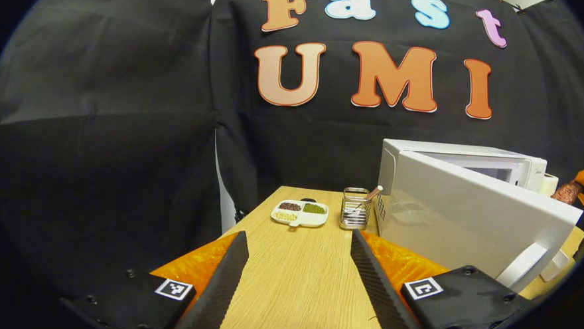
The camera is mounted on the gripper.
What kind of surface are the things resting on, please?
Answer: A light wood-grain tabletop.
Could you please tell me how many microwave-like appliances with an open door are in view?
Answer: There is one.
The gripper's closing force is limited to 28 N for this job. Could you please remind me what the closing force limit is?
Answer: 28 N
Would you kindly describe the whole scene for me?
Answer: A two-fingered gripper with orange parts reaches over a light wooden table. On the table are a white divided dish holding small bits of food, a clear glass-like container and a white appliance with its door open. Behind them hangs a black cloth decorated with colourful letters.
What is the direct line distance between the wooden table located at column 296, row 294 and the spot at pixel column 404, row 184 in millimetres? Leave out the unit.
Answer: 287
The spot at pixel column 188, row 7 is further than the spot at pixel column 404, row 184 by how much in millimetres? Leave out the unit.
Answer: 312
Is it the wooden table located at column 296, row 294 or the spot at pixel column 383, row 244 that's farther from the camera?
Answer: wooden table located at column 296, row 294
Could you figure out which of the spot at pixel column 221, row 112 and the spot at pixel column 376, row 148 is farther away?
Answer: spot at pixel column 221, row 112
